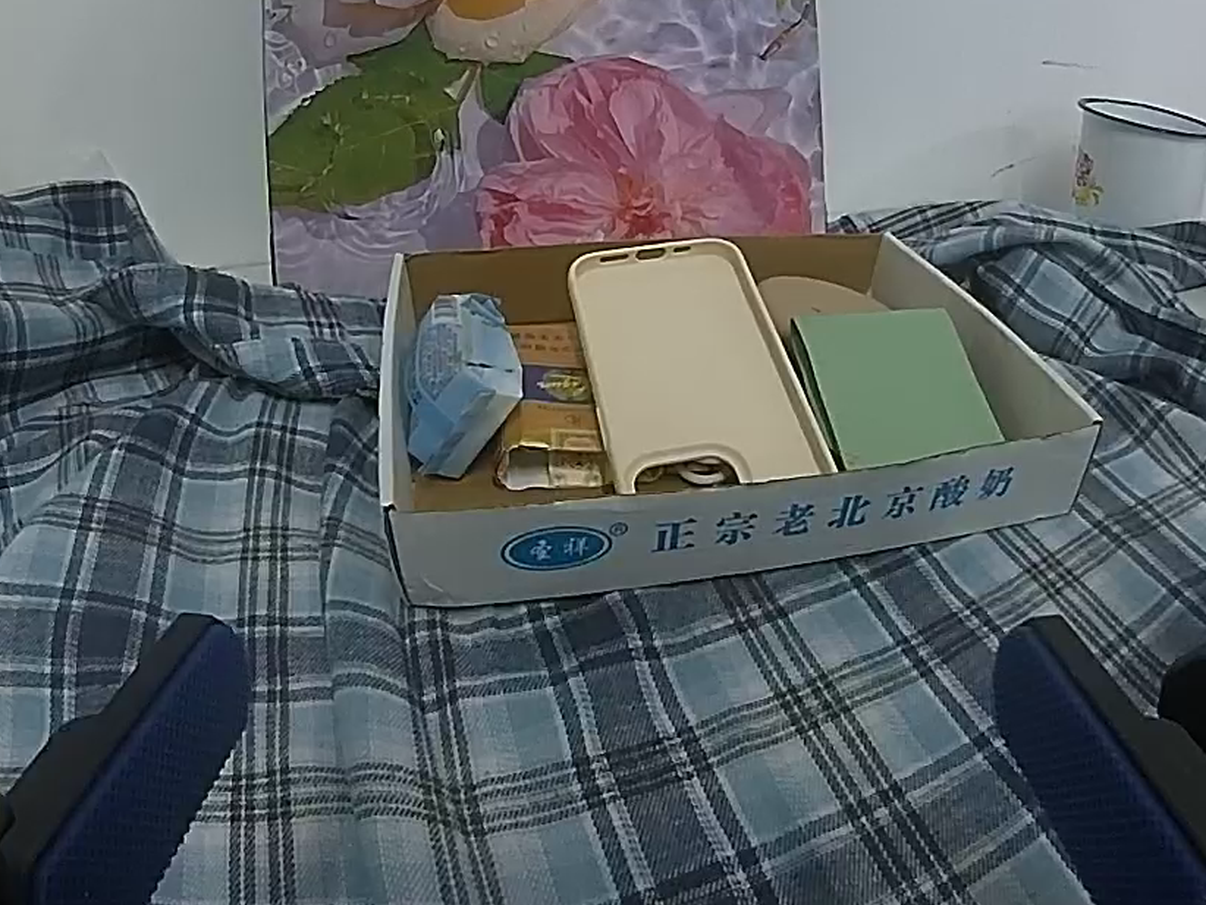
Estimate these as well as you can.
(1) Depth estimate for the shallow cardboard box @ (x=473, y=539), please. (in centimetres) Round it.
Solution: 25
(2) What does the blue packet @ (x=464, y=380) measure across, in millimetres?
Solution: 40
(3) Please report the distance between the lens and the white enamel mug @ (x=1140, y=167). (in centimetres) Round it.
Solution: 50
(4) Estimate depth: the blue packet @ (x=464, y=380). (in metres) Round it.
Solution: 0.30
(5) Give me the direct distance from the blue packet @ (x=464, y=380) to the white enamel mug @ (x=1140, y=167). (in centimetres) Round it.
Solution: 46
